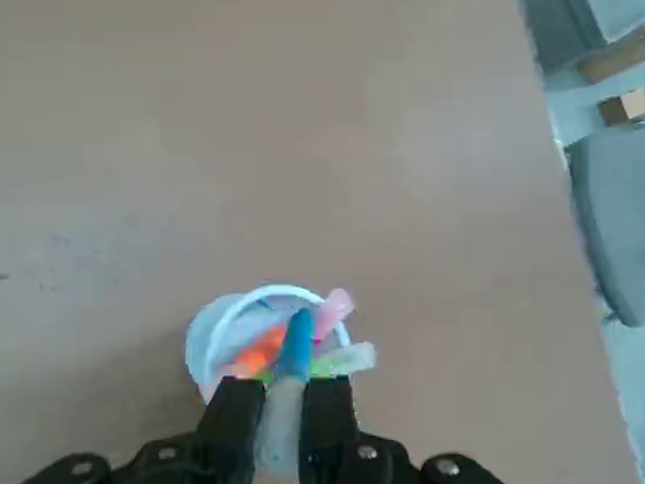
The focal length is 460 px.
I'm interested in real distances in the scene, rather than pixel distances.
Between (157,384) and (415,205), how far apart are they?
0.892 ft

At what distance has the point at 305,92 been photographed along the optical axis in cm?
40.0

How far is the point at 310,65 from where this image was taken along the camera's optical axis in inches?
15.96

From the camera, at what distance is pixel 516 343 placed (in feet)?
1.538

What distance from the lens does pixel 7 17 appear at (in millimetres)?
309

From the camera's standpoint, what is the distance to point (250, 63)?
1.250 feet

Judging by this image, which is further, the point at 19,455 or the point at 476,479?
the point at 19,455

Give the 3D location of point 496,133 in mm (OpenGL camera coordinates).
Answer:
(185, 116, -492)

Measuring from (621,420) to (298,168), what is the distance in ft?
1.552

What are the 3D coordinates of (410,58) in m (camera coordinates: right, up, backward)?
(0.086, 0.180, -0.455)

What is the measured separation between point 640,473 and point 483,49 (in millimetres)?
517

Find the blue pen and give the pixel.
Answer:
(290, 355)

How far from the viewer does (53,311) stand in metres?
0.298

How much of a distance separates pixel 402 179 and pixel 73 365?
31.0 cm

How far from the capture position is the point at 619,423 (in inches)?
20.53

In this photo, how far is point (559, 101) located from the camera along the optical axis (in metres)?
1.716

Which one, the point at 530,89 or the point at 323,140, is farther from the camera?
the point at 530,89

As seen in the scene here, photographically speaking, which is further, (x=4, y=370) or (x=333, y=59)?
(x=333, y=59)

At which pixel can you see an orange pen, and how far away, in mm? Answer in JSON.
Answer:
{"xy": [252, 353], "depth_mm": 274}
